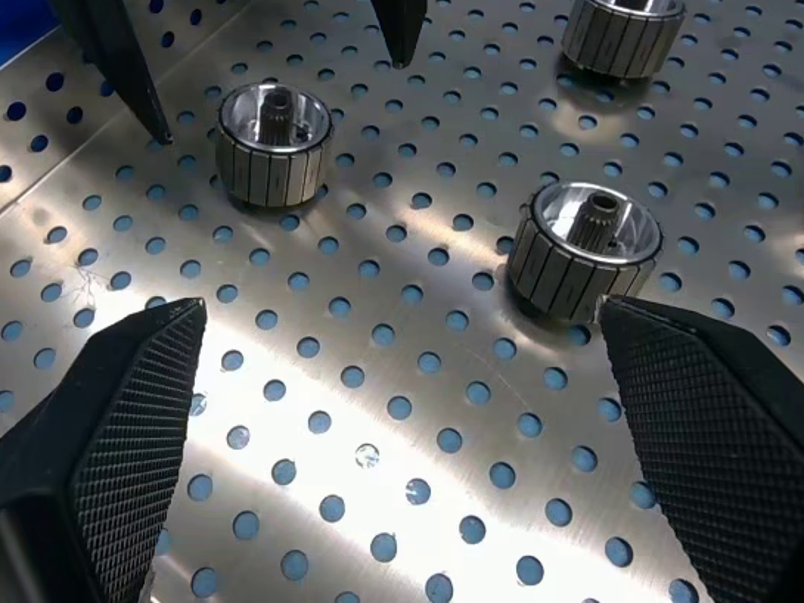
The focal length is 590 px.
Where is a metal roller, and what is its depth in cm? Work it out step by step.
Pixel: (275, 127)
Endpoints: (267, 205), (279, 85)
Size in the image = sqrt((279 - 267)^2 + (205 - 85)^2) = 121 px
Actual size: about 4.0 cm
Depth = focal length * actual size / size in the image = 590 * 4.0 / 121 = 19.5 cm
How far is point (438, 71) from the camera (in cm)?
24.6
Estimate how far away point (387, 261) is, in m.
0.20
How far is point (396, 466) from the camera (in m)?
0.16
